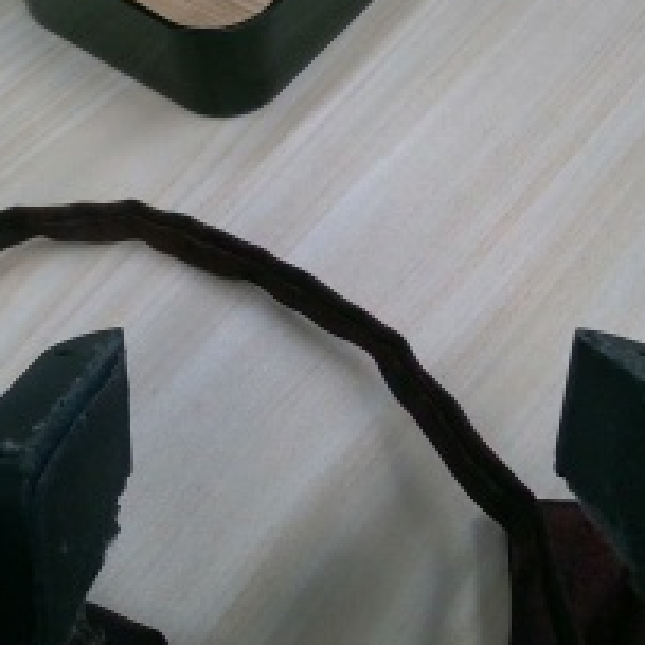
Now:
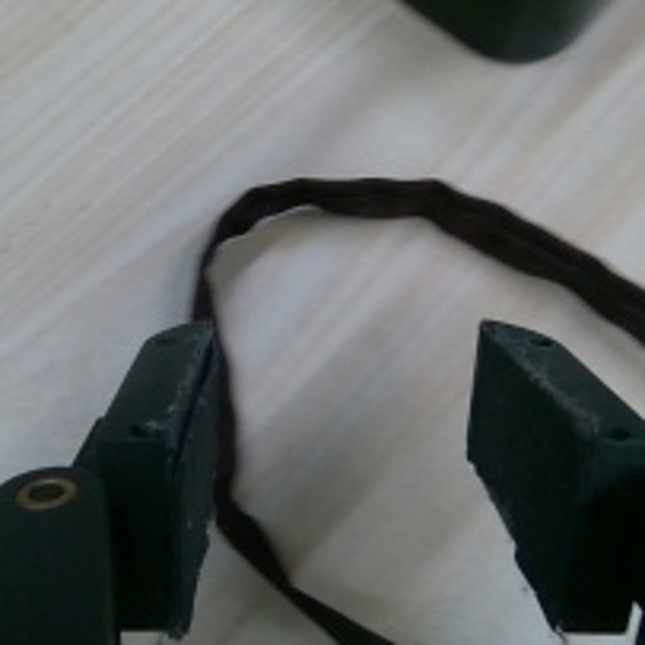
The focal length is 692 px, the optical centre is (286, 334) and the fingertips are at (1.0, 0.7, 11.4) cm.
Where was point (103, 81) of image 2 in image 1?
out of view
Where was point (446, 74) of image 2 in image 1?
[169, 129]
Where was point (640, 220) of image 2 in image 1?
[325, 227]
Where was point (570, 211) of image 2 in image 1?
[267, 224]
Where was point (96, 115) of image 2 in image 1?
out of view
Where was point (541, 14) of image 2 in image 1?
[232, 72]
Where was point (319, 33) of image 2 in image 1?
[66, 106]
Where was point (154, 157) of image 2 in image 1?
out of view
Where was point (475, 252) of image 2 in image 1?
[182, 264]
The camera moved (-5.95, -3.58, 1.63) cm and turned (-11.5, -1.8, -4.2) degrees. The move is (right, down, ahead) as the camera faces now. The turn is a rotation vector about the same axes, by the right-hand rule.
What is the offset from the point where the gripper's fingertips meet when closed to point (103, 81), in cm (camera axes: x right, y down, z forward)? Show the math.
Same point in image 1: out of view, so can't triangulate
Estimated depth ≈ 16.7 cm
Right of the camera = (x - centre x) × depth / focal length = (103 - 286) × 16.7 / 692 = -4.4 cm
Down from the camera = (y - centre y) × depth / focal length = (81 - 334) × 16.7 / 692 = -6.1 cm
From the fingertips = (right, down, depth) - fingertips = (-4.4, -6.1, 16.7) - (1.0, 0.7, 11.4) = (-5.4, -6.8, 5.3) cm
If I closed now, would that point be between the fingertips? no
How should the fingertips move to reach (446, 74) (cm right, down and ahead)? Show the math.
Same point in image 1: (169, 129)
Lens distortion: small
Corrected for the turn = (169, 129) rotated by (11.5, 1.8, 4.2) degrees = (204, -41)
Shift in x = 204 - 446 = -242 px
Pixels from centre = 204 - 286 = -82 px
Depth = (focal length × move right - pixels from centre × move ahead) / shift = (692 × (-5.95) - (-82) × 1.63) / (-242) = (-4117.4 - (-133.66)) / (-242) = -3983.74 / (-242) = 16.5 cm
Right of the camera = (x - centre x) × depth / focal length = (446 - 286) × 16.5 / 692 = 3.8 cm
Down from the camera = (y - centre y) × depth / focal length = (74 - 334) × 16.5 / 692 = -6.2 cm
From the fingertips = (right, down, depth) - fingertips = (3.8, -6.2, 16.5) - (1.0, 0.7, 11.4) = (2.8, -6.9, 5.1) cm
If I closed now, would that point be between the fingertips? no
